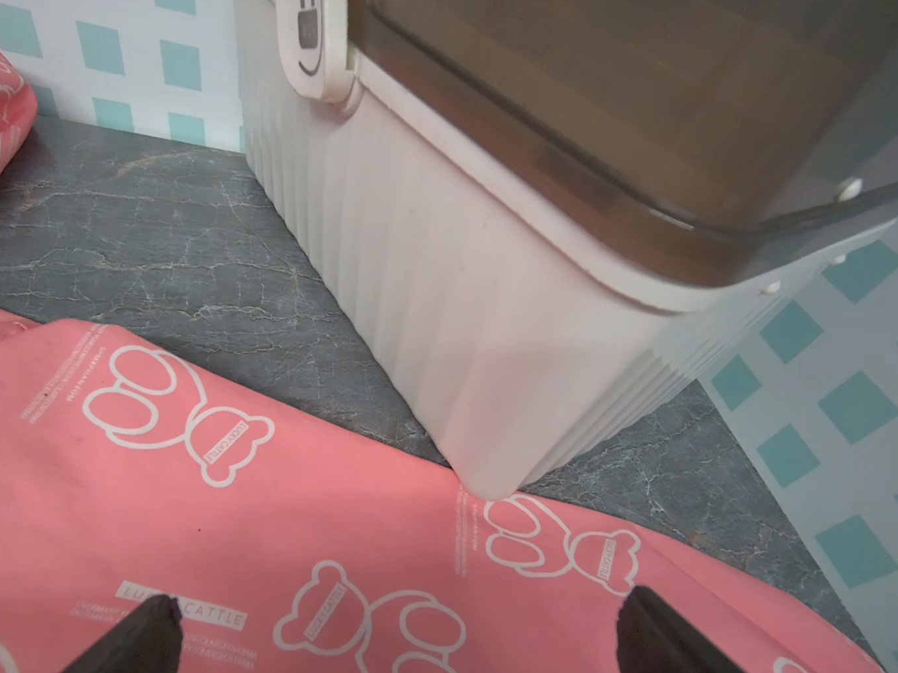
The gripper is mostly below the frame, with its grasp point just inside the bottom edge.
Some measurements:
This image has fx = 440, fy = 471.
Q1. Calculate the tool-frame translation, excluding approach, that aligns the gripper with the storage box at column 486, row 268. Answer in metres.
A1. right: 0.031, up: 0.053

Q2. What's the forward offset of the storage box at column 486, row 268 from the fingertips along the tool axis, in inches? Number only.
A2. 3.6

